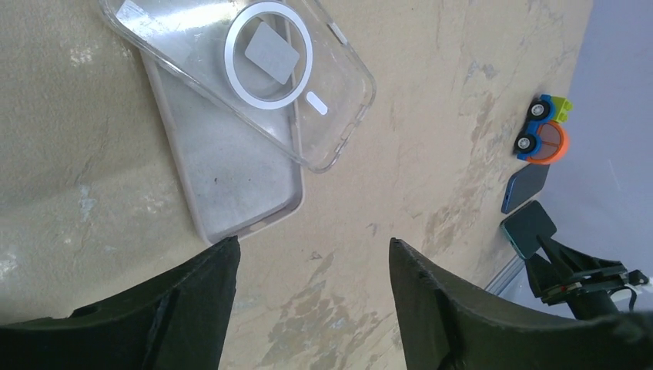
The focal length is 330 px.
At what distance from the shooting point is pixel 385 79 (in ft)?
0.85

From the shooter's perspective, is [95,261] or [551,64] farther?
[551,64]

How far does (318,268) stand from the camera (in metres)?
0.29

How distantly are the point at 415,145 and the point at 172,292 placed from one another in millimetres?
274

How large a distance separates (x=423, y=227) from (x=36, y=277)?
34.1 centimetres

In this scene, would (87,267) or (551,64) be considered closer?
(87,267)

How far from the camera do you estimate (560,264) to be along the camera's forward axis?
51.9 centimetres

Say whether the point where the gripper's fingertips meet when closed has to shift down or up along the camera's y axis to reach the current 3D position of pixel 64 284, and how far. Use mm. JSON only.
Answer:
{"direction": "down", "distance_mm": 24}

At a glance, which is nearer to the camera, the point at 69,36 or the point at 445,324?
the point at 445,324

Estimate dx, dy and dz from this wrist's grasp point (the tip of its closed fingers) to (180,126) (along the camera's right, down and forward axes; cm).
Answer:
(-7.1, -5.6, 2.5)

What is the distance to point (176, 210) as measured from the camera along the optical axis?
0.19 metres

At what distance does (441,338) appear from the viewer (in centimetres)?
7.6

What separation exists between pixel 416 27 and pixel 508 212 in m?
0.41

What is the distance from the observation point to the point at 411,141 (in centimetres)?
31.3

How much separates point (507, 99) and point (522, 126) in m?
0.09

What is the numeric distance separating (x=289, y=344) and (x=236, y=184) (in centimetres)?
17.8

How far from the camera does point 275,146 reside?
0.706 ft

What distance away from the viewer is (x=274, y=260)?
25.4 cm

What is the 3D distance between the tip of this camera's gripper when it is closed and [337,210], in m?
0.13

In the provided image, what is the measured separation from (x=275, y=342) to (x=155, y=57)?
0.24 metres

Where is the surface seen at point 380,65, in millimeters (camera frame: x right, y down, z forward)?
(37, -93, 252)

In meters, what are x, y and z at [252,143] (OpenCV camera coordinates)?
(-0.049, -0.027, 0.204)

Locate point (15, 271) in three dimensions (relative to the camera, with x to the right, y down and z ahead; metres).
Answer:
(-0.145, 0.038, 0.150)

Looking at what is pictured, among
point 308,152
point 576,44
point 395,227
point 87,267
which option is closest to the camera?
point 87,267

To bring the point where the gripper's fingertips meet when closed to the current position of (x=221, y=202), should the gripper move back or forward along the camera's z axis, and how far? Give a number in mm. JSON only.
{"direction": "forward", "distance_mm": 56}

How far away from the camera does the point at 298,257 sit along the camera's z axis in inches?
10.62

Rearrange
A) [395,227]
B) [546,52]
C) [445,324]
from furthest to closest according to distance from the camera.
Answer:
[546,52]
[395,227]
[445,324]
